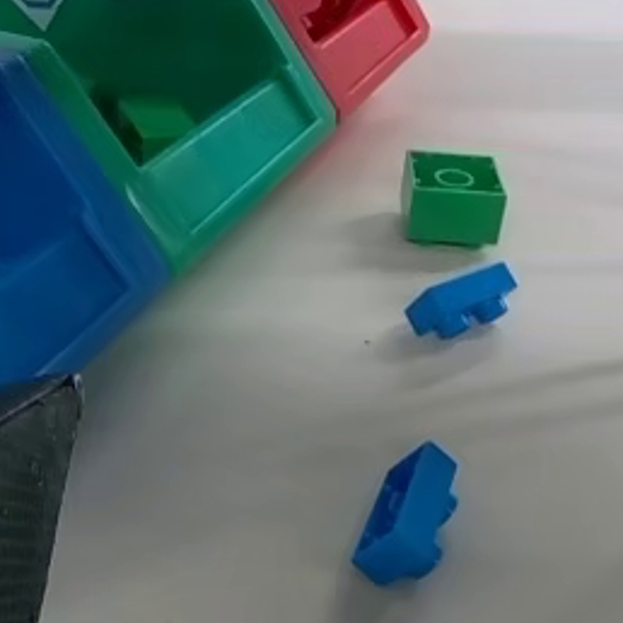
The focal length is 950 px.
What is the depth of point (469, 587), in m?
0.215
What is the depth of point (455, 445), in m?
0.254
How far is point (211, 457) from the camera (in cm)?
24.5
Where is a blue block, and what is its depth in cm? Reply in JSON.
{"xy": [397, 549], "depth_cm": 20.3}
